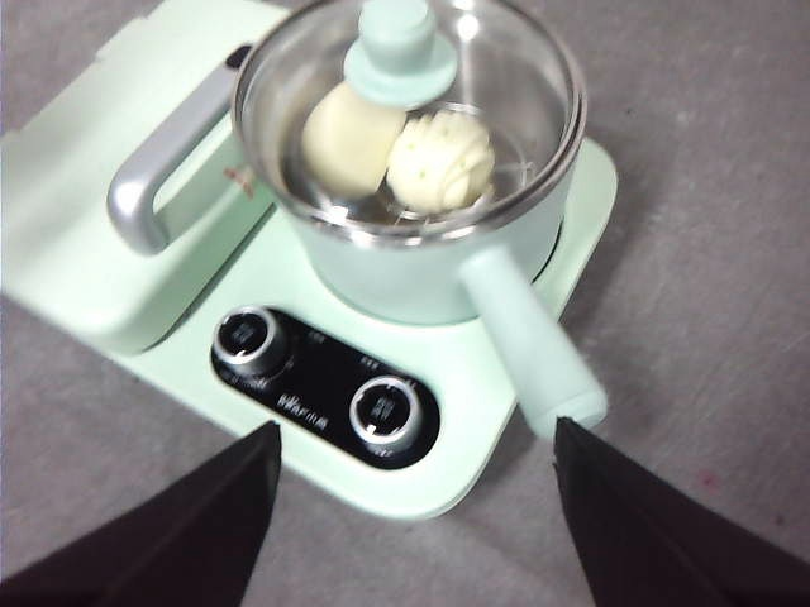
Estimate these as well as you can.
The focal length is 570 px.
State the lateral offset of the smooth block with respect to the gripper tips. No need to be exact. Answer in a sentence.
I'd say 34 millimetres to the left.

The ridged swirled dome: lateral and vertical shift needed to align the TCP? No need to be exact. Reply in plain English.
Needs 12 millimetres to the right and 35 millimetres up to point at the ridged swirled dome.

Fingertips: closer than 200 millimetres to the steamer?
yes

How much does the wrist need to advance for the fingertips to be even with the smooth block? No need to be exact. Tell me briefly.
194 millimetres.

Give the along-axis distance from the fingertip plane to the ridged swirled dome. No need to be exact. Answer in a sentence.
I'd say 182 millimetres.

